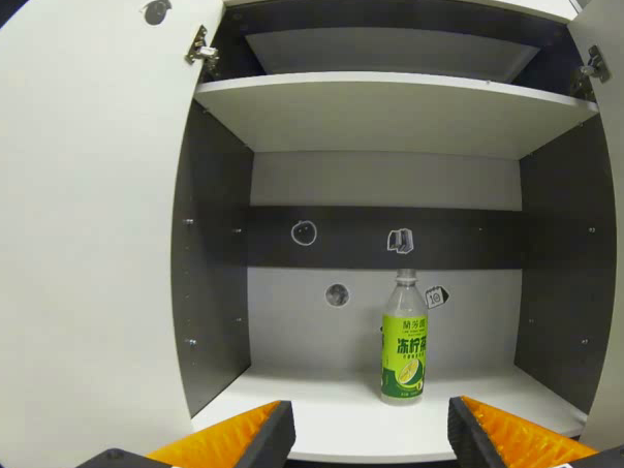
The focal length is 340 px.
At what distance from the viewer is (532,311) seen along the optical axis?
45.0cm

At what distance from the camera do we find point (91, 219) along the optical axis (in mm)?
205

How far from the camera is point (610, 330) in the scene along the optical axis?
0.231 metres

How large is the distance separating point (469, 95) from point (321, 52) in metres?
0.291

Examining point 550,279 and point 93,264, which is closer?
point 93,264

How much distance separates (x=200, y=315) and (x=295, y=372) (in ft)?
0.795

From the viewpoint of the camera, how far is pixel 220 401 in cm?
40.5

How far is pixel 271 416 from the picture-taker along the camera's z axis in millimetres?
129

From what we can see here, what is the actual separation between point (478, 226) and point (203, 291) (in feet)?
1.522

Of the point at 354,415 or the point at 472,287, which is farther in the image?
the point at 472,287

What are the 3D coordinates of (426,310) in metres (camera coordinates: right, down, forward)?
(0.149, 0.115, 0.407)

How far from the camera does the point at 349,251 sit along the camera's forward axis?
1.849 feet

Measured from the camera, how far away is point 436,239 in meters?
0.541

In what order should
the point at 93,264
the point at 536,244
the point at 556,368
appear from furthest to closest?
the point at 536,244 → the point at 556,368 → the point at 93,264

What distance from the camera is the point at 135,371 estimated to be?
0.777ft

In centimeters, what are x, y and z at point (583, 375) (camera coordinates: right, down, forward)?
(33.5, 20.5, 27.5)

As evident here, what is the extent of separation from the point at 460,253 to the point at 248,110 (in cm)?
43.1
